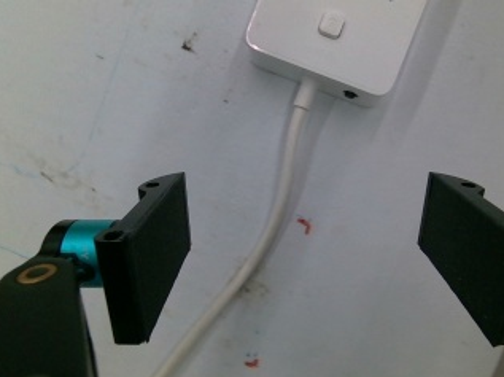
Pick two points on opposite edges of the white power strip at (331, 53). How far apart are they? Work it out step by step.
Actual span ≈ 8.2 cm
Edge pixels: (255, 53), (406, 53)
Apparent span = 406 - 255 = 151 px
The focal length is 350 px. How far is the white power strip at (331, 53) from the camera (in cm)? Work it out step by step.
Distance = focal length · actual span / apparent span = 350 · 8.2 / 151 = 19.0 cm
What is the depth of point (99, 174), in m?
0.225
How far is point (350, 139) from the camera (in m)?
0.216
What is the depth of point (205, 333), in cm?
22.5
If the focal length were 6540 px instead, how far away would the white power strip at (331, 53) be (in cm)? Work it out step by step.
Distance = focal length · actual span / apparent span = 6540 · 8.2 / 151 = 355.2 cm
